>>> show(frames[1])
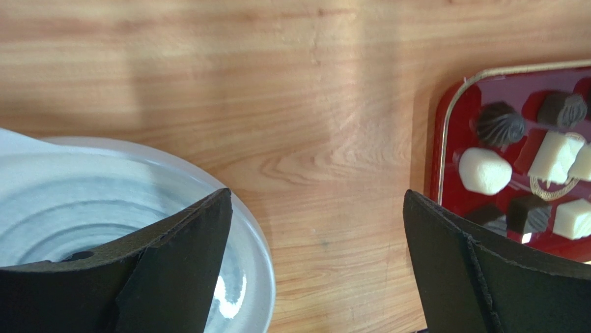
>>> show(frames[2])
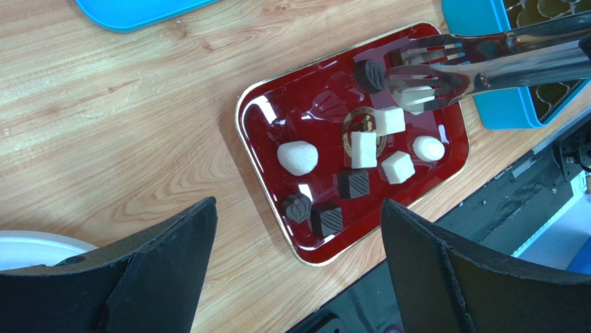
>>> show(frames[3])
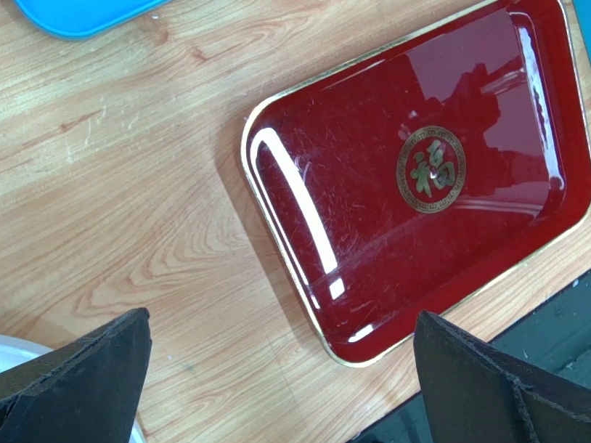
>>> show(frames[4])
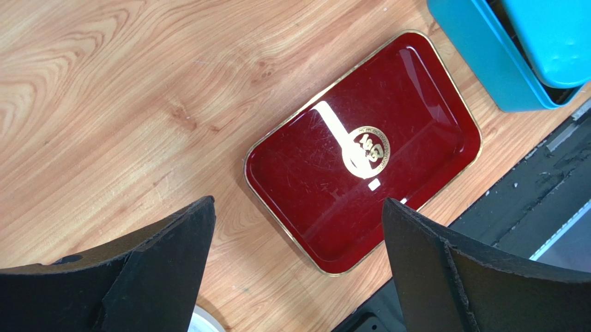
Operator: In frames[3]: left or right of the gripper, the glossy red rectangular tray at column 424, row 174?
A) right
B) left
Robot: A) right
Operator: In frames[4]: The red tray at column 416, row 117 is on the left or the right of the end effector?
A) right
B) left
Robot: A) right
